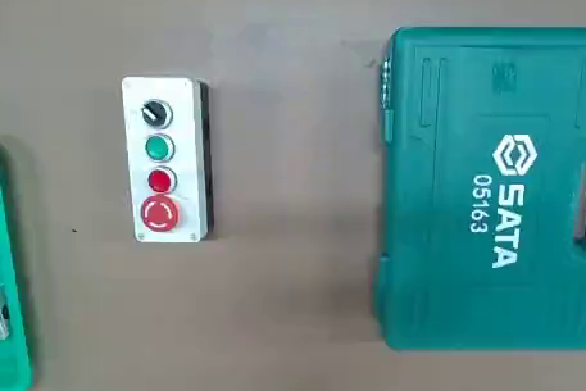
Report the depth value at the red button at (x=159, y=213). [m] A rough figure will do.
It's roughly 0.51 m from the lens.
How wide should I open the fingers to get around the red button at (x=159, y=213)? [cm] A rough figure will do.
Around 4 cm across.
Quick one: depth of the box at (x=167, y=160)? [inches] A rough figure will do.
The box at (x=167, y=160) sits about 20 in away.
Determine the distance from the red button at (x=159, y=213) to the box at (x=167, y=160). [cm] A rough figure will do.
approx 5 cm
